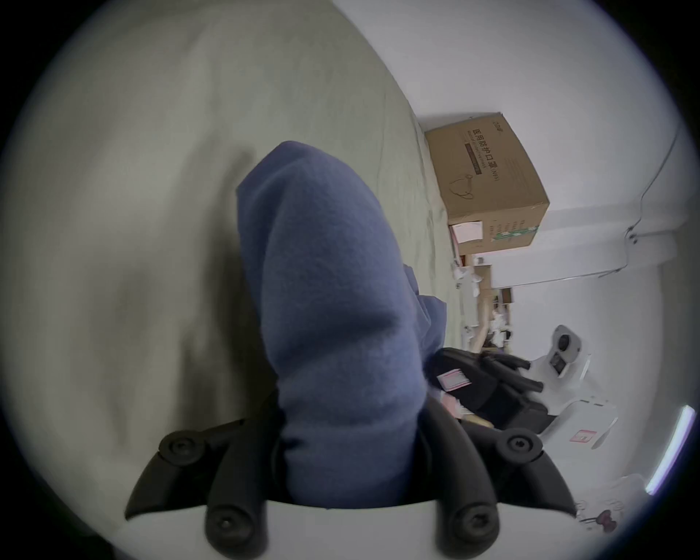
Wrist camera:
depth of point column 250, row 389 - 7.6cm
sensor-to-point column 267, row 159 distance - 7.0cm
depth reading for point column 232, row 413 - 6.6cm
